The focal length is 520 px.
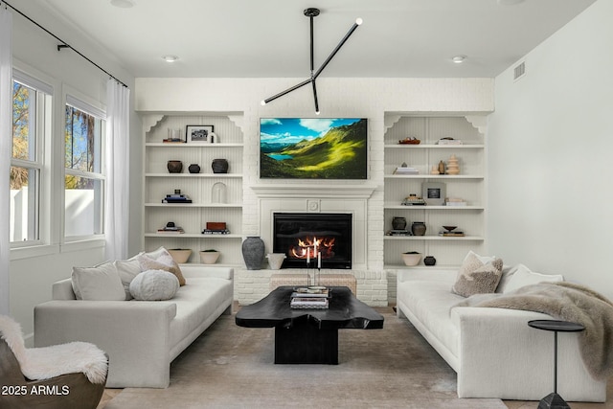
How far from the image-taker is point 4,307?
3688 millimetres

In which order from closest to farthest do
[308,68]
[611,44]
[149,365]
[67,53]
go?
[149,365] < [611,44] < [67,53] < [308,68]

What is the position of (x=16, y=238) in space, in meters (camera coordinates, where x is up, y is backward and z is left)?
(-0.29, -4.36, 2.43)

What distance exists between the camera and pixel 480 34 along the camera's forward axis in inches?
200

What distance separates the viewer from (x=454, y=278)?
5.46 metres

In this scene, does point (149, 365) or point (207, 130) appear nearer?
point (149, 365)

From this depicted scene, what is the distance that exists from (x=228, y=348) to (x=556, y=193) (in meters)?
3.35

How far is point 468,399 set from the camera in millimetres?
3166

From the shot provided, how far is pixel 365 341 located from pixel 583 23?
11.0ft

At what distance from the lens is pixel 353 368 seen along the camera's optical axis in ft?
12.3

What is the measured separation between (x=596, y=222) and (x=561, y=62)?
5.26 ft

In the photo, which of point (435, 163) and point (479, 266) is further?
point (435, 163)

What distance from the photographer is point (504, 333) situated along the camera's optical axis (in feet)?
10.5

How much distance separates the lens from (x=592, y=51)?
4340 millimetres

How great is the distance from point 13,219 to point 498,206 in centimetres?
532

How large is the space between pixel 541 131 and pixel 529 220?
37.5 inches

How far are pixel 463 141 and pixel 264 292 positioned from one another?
345 centimetres

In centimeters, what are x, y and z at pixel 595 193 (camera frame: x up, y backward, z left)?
(9, -429, -238)

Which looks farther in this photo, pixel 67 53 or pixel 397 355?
pixel 67 53

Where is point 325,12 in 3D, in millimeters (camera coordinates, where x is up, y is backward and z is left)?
(1675, -4539, -163)

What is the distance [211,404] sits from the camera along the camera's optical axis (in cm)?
303

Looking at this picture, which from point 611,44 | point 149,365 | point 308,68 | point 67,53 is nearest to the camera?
point 149,365

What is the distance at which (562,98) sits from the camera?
4.84 meters
